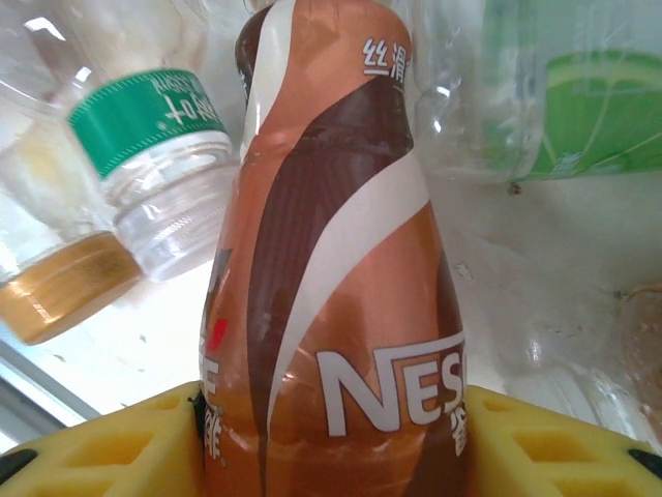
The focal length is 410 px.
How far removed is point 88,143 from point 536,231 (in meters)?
0.134

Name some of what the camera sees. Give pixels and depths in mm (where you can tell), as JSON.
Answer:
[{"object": "brown plastic coffee bottle", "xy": [331, 260], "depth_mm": 65}, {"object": "green band", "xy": [156, 115]}, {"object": "gold cap", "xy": [62, 285], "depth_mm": 116}]

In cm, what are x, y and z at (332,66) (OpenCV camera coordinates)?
(0.0, -3.3, 7.1)

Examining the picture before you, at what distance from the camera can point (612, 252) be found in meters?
0.131

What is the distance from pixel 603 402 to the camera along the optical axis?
137 mm

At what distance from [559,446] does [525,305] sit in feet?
0.242

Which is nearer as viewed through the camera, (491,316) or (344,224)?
(344,224)

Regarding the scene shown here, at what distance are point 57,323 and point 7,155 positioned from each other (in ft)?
0.280

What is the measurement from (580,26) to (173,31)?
12.9 cm

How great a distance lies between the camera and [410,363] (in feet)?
0.210

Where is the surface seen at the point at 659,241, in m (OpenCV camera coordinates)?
(0.105, -0.004, 0.128)

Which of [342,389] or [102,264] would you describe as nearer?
[342,389]

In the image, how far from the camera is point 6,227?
16.2 centimetres

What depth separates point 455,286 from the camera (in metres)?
0.139

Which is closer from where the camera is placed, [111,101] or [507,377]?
[111,101]

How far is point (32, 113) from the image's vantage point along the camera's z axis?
0.153 meters

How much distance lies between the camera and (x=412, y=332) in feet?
0.213

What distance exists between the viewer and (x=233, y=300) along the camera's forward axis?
0.223 feet
